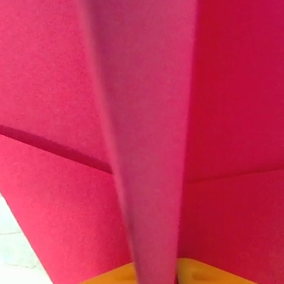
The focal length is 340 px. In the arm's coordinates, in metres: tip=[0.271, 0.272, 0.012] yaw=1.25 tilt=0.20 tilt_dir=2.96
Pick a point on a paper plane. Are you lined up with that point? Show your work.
Paper plane: at (276, 114)
Going straight down, the gripper lands at: (168, 271)
Gap right in the image ≈ 0.027 m
Gap up in the image ≈ 0.045 m
Image right, in the arm's axes = (cos(yaw), sin(yaw)) = (cos(1.25), sin(1.25)) = (0.315, 0.949)
Image up, in the arm's axes = (-sin(yaw), cos(yaw)) = (-0.949, 0.315)
Move = gap right * image right + gap up * image up = 0.027 * (0.315, 0.949) + 0.045 * (-0.949, 0.315) = (-0.034, 0.040) m
New position = tip + move = (0.271, 0.272) + (-0.034, 0.040) = (0.237, 0.312) m
Length of the move = sqrt((-0.034)^2 + 0.040^2) = 0.052 m
Lined up (within 0.02 m)? 0.052 >= 0.02, so no
